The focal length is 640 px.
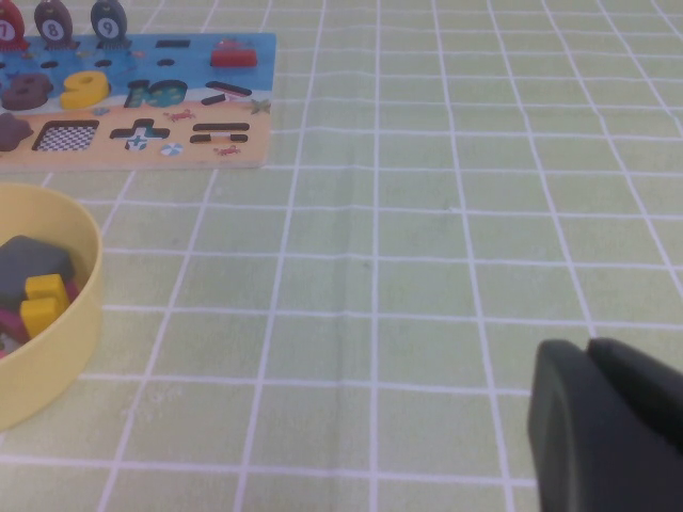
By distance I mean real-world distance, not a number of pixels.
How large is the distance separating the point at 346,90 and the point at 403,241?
16.7 centimetres

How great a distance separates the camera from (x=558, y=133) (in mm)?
409

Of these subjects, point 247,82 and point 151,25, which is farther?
point 151,25

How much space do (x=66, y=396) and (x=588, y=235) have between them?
0.856ft

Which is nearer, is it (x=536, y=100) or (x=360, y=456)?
(x=360, y=456)

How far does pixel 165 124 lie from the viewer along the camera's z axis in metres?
0.413

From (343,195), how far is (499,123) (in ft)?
0.416

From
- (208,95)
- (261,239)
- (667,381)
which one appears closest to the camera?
(667,381)

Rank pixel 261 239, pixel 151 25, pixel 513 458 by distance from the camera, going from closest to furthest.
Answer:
pixel 513 458 < pixel 261 239 < pixel 151 25

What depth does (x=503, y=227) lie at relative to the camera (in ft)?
1.121

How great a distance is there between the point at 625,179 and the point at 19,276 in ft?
1.050

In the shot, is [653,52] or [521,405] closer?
[521,405]

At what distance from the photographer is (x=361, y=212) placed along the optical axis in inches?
13.97

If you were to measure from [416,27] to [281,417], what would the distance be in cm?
38.4

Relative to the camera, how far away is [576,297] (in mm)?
303

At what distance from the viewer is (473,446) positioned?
0.810ft

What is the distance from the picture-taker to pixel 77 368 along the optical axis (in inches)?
10.58

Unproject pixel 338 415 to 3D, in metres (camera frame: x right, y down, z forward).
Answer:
(0.002, 0.061, 0.259)

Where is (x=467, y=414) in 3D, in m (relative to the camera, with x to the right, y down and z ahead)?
(0.054, 0.060, 0.258)

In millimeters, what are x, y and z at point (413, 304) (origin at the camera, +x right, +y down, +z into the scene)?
(38, 19, 302)

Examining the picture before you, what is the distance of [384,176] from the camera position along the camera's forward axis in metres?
0.379

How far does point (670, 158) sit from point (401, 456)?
26.2 cm

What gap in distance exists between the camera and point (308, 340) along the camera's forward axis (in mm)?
288
